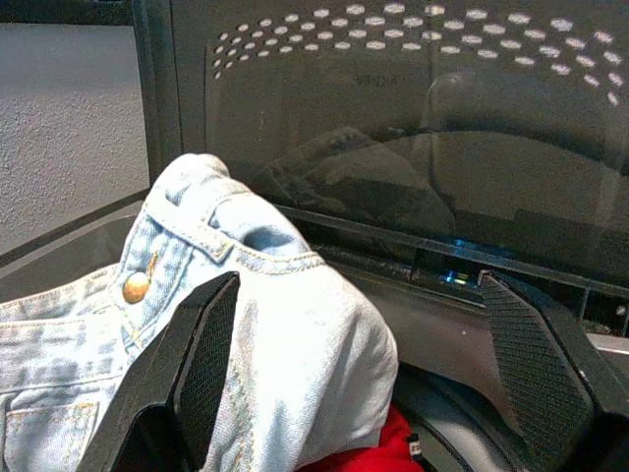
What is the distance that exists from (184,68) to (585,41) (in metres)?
0.27

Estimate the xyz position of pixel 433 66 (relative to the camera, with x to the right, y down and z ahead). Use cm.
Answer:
(7.0, -9.8, 23.5)

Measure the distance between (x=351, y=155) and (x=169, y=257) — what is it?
14.9 centimetres

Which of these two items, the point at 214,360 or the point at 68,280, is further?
the point at 68,280

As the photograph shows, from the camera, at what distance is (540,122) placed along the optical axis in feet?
0.71

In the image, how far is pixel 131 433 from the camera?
62 mm

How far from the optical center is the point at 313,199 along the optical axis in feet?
1.06

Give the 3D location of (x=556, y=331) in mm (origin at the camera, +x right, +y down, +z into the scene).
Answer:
(48, 20, 79)

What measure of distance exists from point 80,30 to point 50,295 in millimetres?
305

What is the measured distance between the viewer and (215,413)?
0.09 meters

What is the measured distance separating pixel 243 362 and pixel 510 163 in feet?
0.61

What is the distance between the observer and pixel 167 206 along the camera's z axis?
20.8 centimetres

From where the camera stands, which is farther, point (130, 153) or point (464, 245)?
point (130, 153)

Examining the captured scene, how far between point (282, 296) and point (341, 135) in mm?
143

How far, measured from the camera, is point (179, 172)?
0.22m

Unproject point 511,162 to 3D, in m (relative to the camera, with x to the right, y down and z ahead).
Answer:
(0.116, -0.040, 0.234)

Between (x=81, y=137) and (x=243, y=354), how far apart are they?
0.41 meters

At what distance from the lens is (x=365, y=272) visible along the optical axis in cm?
28.8

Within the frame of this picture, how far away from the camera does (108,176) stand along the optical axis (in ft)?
1.66

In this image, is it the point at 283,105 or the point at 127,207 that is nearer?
the point at 283,105

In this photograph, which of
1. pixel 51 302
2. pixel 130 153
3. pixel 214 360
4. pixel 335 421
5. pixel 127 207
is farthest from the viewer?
pixel 130 153

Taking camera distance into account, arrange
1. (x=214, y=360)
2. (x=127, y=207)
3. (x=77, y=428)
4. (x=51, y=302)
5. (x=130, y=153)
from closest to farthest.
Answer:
(x=214, y=360)
(x=77, y=428)
(x=51, y=302)
(x=127, y=207)
(x=130, y=153)

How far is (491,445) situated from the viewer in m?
0.31
